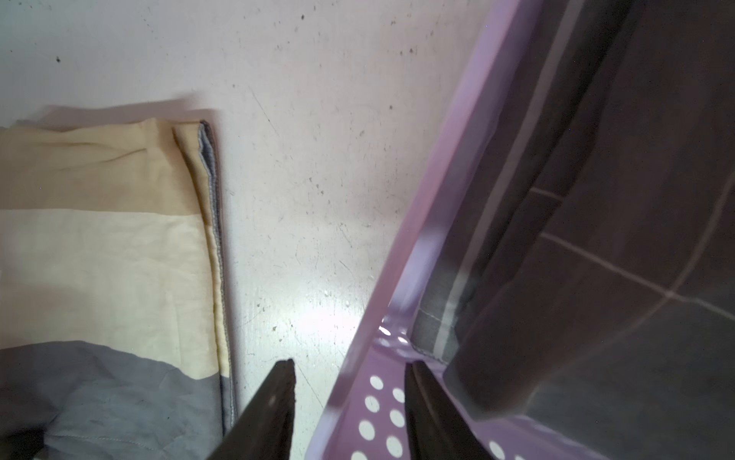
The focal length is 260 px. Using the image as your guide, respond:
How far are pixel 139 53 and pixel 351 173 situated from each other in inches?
7.04

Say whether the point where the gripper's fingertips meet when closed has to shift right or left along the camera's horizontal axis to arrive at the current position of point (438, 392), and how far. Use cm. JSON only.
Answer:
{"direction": "right", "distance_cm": 2.3}

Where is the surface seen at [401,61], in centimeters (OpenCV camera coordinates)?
(2.6, -9.2, 15.2)

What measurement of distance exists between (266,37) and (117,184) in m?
0.16

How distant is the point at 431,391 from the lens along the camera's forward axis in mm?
76

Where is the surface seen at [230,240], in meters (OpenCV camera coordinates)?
(-0.095, 0.007, 0.192)

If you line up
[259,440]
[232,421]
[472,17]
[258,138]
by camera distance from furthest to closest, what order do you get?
[232,421] → [258,138] → [472,17] → [259,440]

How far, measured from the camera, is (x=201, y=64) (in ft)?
0.58

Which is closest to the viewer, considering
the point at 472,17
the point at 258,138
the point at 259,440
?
the point at 259,440

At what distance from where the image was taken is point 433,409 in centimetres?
7.0

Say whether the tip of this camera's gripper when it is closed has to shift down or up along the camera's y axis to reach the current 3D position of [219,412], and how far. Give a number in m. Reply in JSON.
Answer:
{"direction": "down", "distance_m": 0.083}

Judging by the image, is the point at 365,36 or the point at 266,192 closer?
the point at 365,36

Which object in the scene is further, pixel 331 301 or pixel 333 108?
pixel 331 301

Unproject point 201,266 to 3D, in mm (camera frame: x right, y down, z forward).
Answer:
(-119, 26, 196)

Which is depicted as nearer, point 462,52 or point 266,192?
point 462,52

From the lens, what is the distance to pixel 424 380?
0.264ft

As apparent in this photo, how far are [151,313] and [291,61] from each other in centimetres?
21.0

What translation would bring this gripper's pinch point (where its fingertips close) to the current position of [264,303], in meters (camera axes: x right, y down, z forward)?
(-0.071, 0.001, 0.100)

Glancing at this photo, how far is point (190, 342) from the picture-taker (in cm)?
20.5

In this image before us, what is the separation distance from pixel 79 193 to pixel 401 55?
0.874 feet

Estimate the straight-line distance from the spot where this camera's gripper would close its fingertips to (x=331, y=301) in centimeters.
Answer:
9.1

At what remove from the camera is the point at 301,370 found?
19.7cm

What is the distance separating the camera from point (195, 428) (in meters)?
0.20

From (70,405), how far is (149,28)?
309 mm

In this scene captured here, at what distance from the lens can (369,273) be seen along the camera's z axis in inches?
6.85

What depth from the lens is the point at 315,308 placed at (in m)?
0.19

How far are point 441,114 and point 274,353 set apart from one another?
19.6 centimetres
